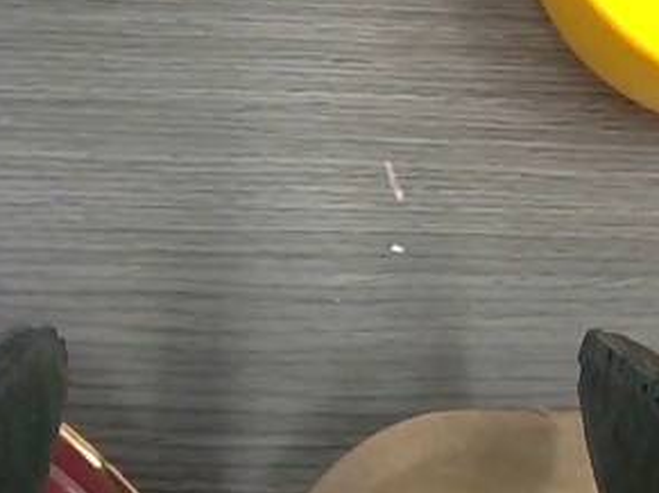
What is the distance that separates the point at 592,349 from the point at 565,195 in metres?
0.091

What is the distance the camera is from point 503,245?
226 millimetres

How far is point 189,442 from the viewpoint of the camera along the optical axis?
0.210 meters

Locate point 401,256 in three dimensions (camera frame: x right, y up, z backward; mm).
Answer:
(18, -3, -224)

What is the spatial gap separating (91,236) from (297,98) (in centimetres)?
6.3

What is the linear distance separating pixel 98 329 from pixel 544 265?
0.367 feet

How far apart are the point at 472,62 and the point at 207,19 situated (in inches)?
2.82

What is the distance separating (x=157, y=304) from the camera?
0.218 m

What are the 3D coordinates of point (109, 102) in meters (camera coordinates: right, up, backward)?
(-0.056, 0.037, -0.229)

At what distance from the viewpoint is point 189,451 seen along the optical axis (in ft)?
0.687

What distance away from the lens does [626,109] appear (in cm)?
23.7

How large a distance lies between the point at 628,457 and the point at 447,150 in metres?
0.119

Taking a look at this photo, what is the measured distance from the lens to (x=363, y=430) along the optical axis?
0.213 metres

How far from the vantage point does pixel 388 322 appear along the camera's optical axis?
220 mm

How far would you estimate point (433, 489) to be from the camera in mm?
161

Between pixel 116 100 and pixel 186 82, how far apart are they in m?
0.019

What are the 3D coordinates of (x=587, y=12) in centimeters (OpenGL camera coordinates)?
(5.4, 4.9, -18.6)

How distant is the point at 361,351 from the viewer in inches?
8.57

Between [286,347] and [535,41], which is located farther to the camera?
[535,41]
